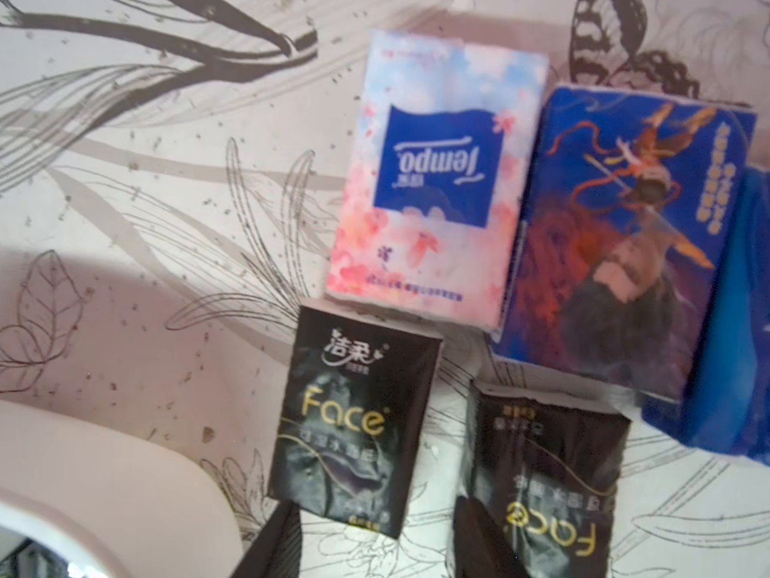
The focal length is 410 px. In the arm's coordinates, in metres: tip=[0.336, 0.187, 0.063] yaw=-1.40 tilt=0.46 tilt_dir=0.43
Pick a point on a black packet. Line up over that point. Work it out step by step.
Black packet: pixel (361, 372)
Where the gripper would land: (394, 464)
Error right in the picture ≈ -0.011 m
Error up in the picture ≈ 0.027 m
Picture right, in the arm's axes = (cos(yaw), sin(yaw)) = (cos(-1.40), sin(-1.40)) = (0.170, -0.985)
Picture up, in the arm's axes = (-sin(yaw), cos(yaw)) = (0.985, 0.170)
Move = error right × picture right + error up × picture up = -0.011 × (0.170, -0.985) + 0.027 × (0.985, 0.170) = (0.025, 0.015) m
New position = tip + move = (0.336, 0.187) + (0.025, 0.015) = (0.361, 0.202) m
Length of the move = √(0.025² + 0.015²) = 0.029 m
Already lined up (within 0.02 m)? 0.029 ≥ 0.02, so no
